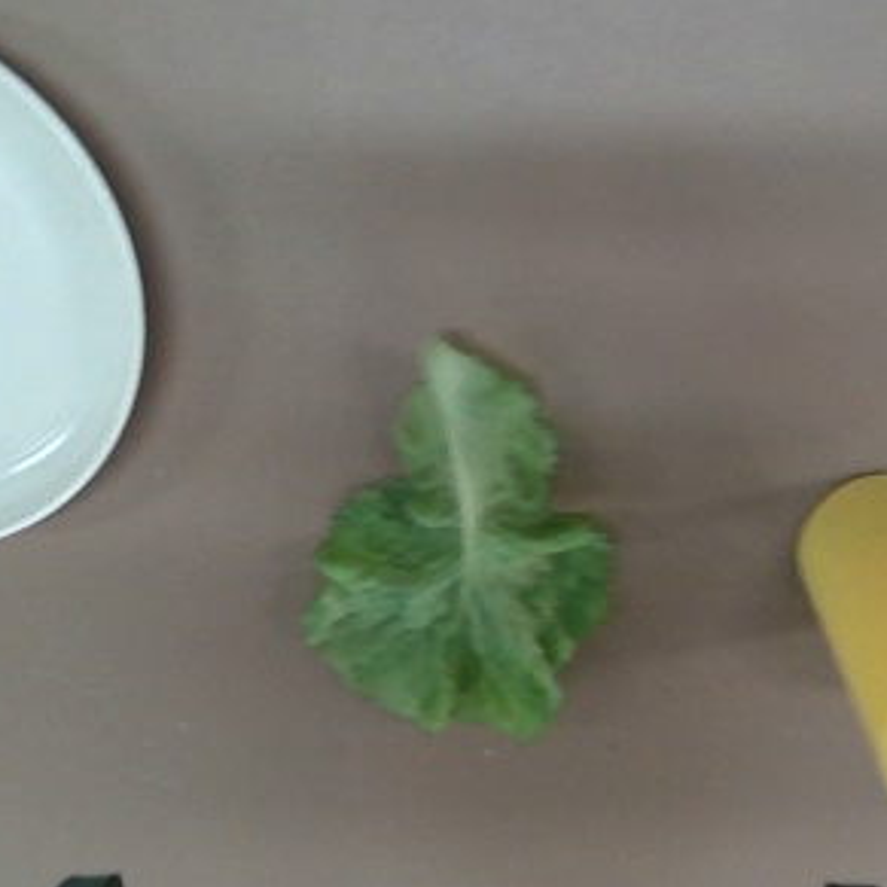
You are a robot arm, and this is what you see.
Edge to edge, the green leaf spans 11.0 centimeters.
